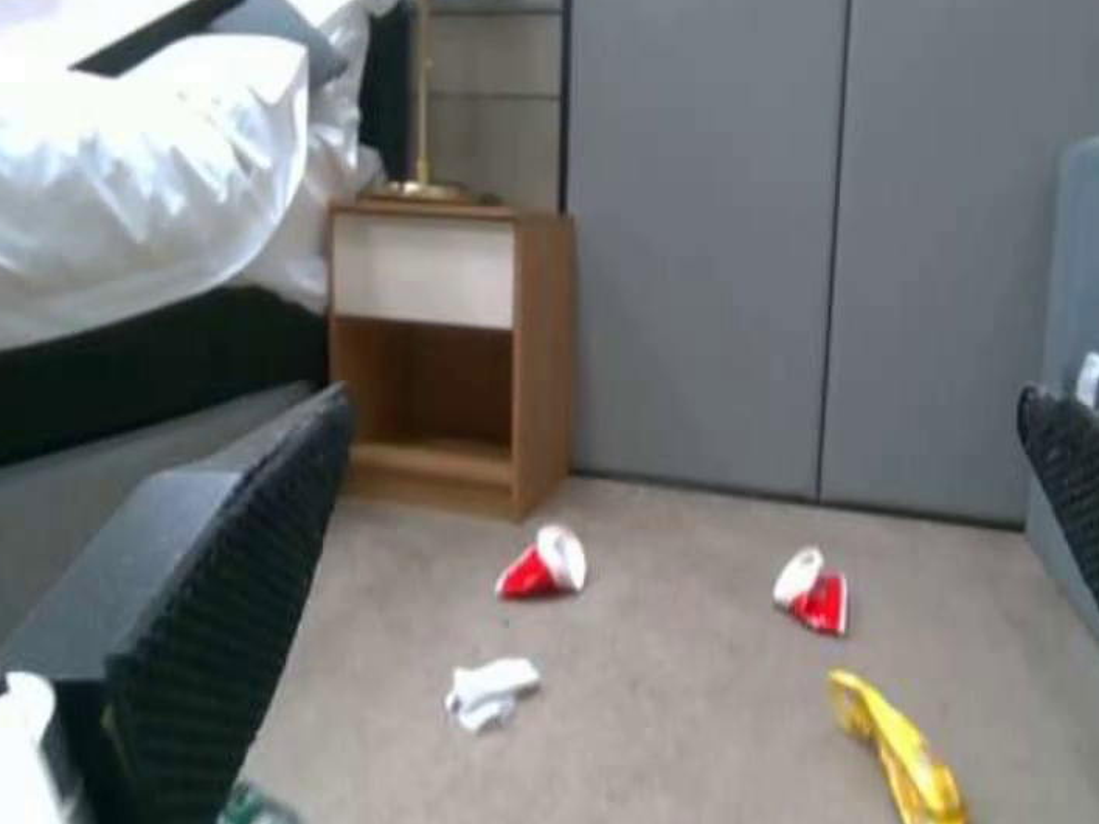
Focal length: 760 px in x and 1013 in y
Q1. How wide does the wooden nightstand measure, in feet?
A1. Around 1.6 feet, I'd say.

Q2. Tell me the distance between the camera and the wooden nightstand. Report lengths in feet.
A2. About 4.6 feet from the camera.

